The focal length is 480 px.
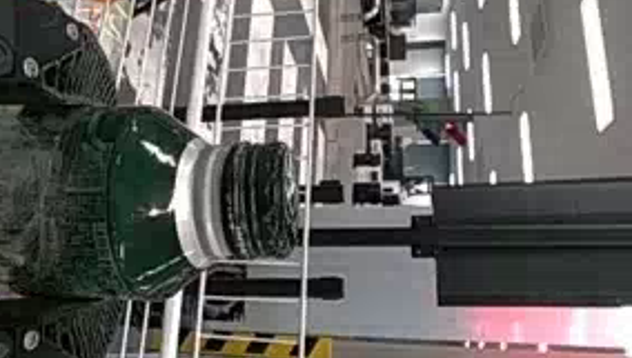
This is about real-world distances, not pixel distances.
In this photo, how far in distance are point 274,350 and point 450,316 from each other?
2.319 ft

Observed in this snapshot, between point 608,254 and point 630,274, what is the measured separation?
71mm

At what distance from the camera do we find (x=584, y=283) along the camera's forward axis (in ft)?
4.062

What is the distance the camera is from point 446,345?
1.862m

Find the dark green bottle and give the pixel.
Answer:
[145,201]

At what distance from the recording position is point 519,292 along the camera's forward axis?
4.106 ft

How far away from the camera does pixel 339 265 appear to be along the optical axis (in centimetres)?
203.4

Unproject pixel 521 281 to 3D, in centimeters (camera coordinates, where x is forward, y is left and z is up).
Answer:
(125.1, -52.6, -26.4)

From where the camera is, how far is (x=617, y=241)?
124.0 centimetres

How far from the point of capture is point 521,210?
1.296 meters

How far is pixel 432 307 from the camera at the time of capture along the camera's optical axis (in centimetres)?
191.0

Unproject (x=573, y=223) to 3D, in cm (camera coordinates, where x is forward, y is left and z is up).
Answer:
(125.1, -65.1, -11.4)

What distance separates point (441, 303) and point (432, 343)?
0.668 metres

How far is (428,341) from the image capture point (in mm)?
1897

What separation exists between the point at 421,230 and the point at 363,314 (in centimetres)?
82.8
